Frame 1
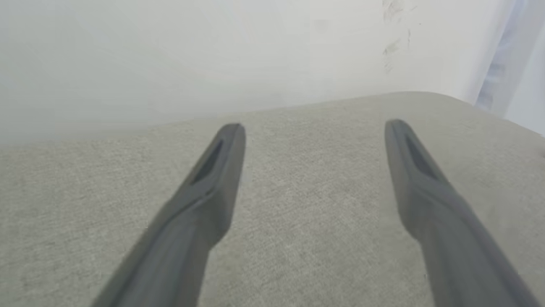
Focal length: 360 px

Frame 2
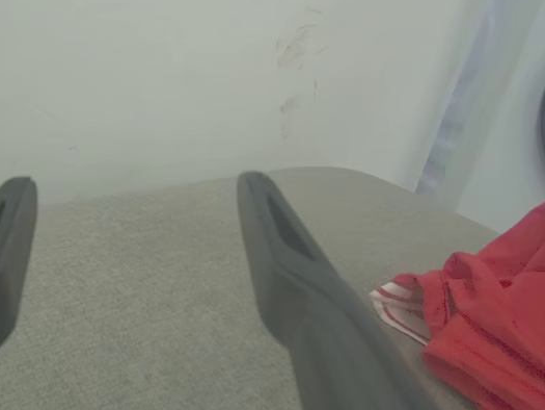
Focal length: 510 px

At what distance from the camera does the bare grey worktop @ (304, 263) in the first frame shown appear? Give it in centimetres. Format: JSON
{"answer_cm": 20.5}
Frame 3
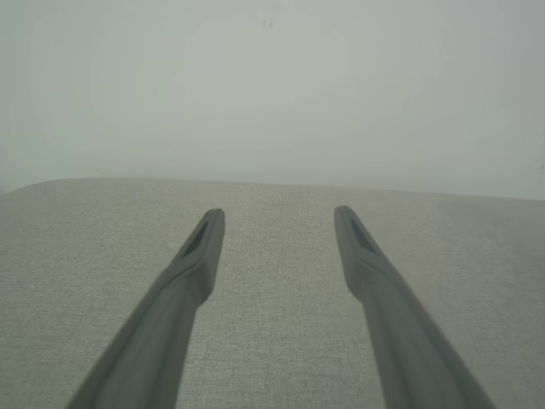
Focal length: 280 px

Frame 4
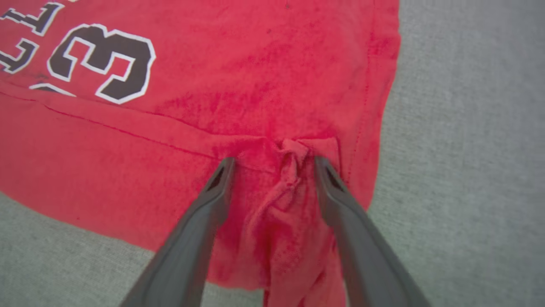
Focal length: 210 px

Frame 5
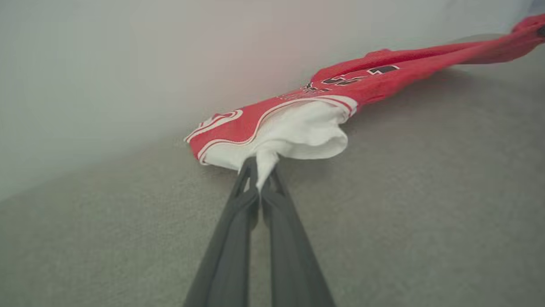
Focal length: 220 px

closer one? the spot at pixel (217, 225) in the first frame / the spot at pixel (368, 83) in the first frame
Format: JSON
{"answer": "spot at pixel (217, 225) in the first frame"}
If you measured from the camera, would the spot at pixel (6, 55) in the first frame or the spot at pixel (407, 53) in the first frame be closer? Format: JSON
{"answer": "spot at pixel (6, 55) in the first frame"}
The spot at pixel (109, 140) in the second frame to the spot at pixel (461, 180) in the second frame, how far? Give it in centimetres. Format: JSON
{"answer_cm": 79.3}
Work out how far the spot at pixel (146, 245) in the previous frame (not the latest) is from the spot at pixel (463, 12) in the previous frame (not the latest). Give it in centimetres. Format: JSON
{"answer_cm": 24.7}
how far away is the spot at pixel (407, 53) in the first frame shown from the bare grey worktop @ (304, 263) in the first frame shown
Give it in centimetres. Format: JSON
{"answer_cm": 66.2}
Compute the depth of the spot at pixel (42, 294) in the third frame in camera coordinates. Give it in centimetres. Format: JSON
{"answer_cm": 25.5}
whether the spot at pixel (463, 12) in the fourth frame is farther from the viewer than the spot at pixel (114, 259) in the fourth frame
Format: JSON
{"answer": true}
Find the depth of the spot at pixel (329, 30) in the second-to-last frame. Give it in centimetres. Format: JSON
{"answer_cm": 12.0}
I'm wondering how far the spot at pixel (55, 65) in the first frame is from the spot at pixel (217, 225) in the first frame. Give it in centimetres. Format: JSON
{"answer_cm": 42.4}
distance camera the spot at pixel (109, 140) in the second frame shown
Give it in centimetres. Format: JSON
{"answer_cm": 59.9}
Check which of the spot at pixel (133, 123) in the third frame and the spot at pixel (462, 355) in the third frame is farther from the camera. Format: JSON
{"answer": "spot at pixel (133, 123) in the third frame"}
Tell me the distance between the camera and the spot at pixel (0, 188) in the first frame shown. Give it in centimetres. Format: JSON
{"answer_cm": 24.4}
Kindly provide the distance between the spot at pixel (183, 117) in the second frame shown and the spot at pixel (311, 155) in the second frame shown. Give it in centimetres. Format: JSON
{"answer_cm": 30.1}
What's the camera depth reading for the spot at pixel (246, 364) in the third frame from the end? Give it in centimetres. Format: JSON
{"answer_cm": 20.7}
